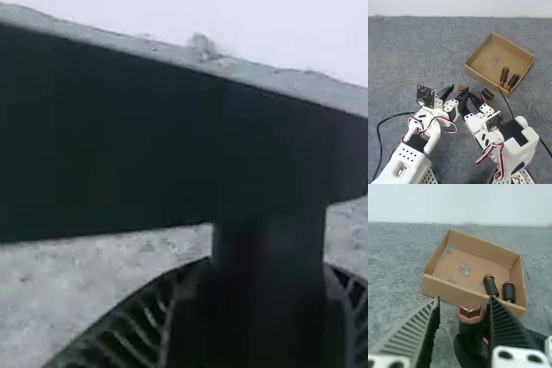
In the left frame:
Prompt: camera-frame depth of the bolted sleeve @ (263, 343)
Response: Approximately 11.8 centimetres.

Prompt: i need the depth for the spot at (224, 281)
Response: Approximately 11.8 centimetres.

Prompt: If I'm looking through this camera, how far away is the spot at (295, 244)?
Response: Approximately 11.3 centimetres.

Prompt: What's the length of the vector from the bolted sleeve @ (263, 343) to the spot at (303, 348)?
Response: Approximately 0.7 centimetres.

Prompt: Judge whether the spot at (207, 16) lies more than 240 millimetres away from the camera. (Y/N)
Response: Y.

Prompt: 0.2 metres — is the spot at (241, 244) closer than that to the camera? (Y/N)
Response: Y.

